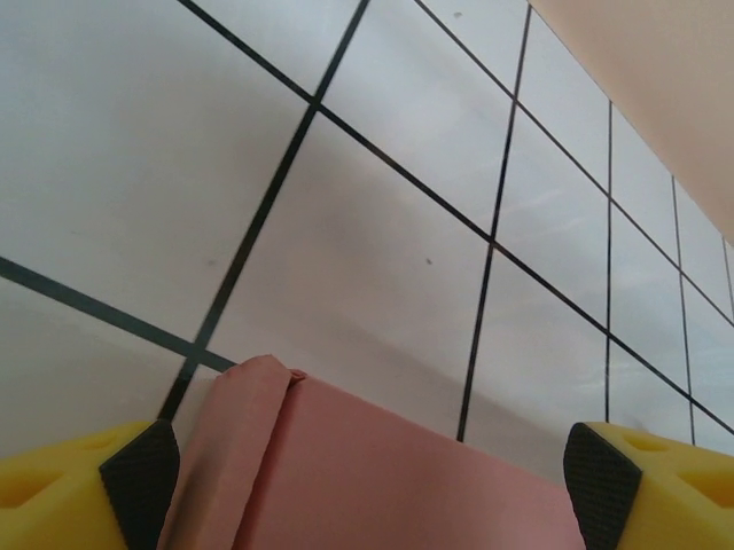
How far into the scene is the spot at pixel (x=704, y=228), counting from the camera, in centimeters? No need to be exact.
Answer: 40 centimeters.
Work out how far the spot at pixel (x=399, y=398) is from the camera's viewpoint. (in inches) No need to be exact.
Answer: 6 inches.
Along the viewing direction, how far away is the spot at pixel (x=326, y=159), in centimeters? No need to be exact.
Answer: 16 centimeters.
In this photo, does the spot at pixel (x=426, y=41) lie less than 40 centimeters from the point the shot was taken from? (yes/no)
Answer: Yes.
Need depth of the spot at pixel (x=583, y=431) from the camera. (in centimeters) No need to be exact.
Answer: 9 centimeters.
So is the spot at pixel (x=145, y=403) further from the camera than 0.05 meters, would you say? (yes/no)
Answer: Yes.
